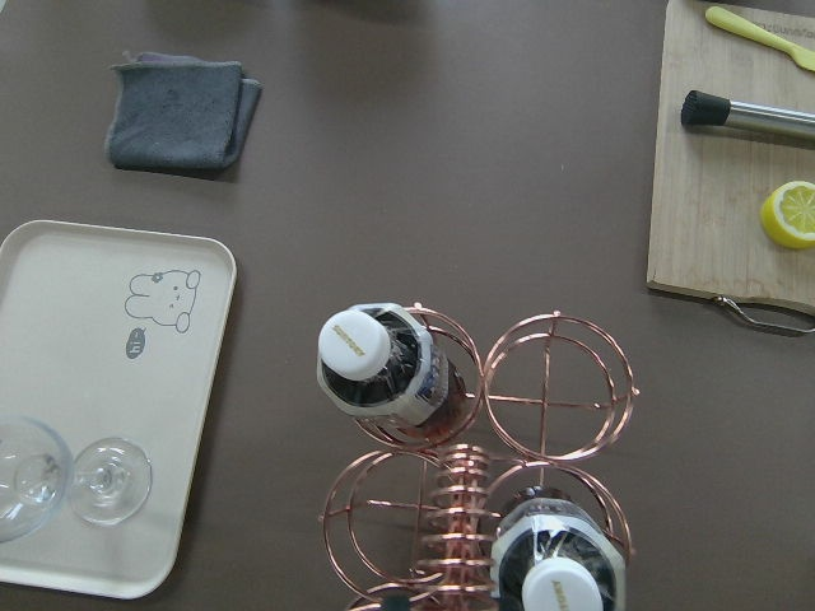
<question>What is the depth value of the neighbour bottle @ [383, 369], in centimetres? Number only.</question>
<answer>31.5</answer>
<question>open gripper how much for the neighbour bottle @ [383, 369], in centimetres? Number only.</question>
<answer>6.3</answer>
